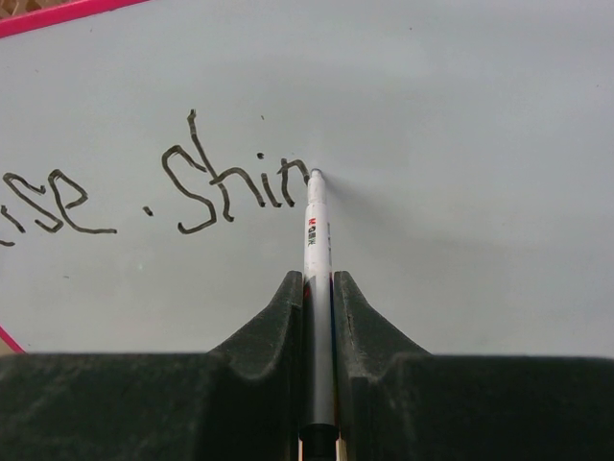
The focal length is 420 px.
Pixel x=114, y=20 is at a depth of 0.16 metres.
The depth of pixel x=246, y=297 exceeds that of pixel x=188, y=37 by 0.08 metres.
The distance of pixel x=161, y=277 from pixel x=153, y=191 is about 0.05 metres.
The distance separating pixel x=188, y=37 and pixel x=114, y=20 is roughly 0.03 metres.
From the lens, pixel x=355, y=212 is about 0.21 metres away.
